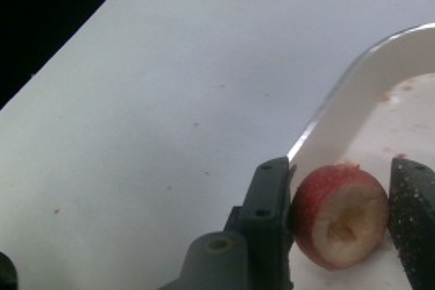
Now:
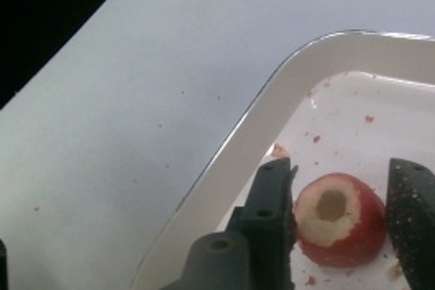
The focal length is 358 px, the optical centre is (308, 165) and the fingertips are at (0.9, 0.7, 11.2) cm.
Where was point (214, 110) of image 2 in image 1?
[262, 109]
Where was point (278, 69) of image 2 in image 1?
[353, 66]
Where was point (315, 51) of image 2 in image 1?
[397, 47]
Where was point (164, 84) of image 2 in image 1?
[199, 75]
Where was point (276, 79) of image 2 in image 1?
[350, 79]
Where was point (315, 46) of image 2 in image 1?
[399, 41]
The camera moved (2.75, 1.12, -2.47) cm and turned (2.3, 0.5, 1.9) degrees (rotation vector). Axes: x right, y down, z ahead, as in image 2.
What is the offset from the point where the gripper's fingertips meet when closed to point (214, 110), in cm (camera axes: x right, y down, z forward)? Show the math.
Same point in image 1: (262, 109)
Lens distortion: small
Corrected for the turn = (262, 109) rotated by (-2.3, -0.5, -1.9) degrees = (257, 125)
Disparity in x = 257 - 214 = 43 px
Pixels from centre = 257 - 308 = -51 px
Depth = (focal length · move right - pixels from centre · move ahead) / disparity = (358 · 2.75 - (-51) · (-2.47)) / 43 = (984.5 - 125.97) / 43 = 858.53 / 43 = 20.0 cm
Right of the camera = (x - centre x) · depth / focal length = (214 - 308) · 20.0 / 358 = -5.3 cm
Down from the camera = (y - centre y) · depth / focal length = (110 - 165) · 20.0 / 358 = -3.1 cm
From the fingertips = (right, down, depth) - fingertips = (-5.3, -3.1, 20.0) - (0.9, 0.7, 11.2) = (-6.2, -3.8, 8.8) cm
If I closed now, would that point be between the fingertips? no
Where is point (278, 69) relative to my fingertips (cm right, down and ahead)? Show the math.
Same point in image 1: (353, 66)
Lens distortion: small
Corrected for the turn = (353, 66) rotated by (-2.3, -0.5, -1.9) degrees = (346, 80)
Disparity in x = 346 - 278 = 68 px
Pixels from centre = 346 - 308 = 38 px
Depth = (focal length · move right - pixels from centre · move ahead) / disparity = (358 · 2.75 - 38 · (-2.47)) / 68 = (984.5 - (-93.86)) / 68 = 1078.36 / 68 = 15.9 cm
Right of the camera = (x - centre x) · depth / focal length = (278 - 308) · 15.9 / 358 = -1.3 cm
Down from the camera = (y - centre y) · depth / focal length = (69 - 165) · 15.9 / 358 = -4.3 cm
From the fingertips = (right, down, depth) - fingertips = (-1.3, -4.3, 15.9) - (0.9, 0.7, 11.2) = (-2.2, -5.0, 4.7) cm
If I closed now, would that point be between the fingertips? no
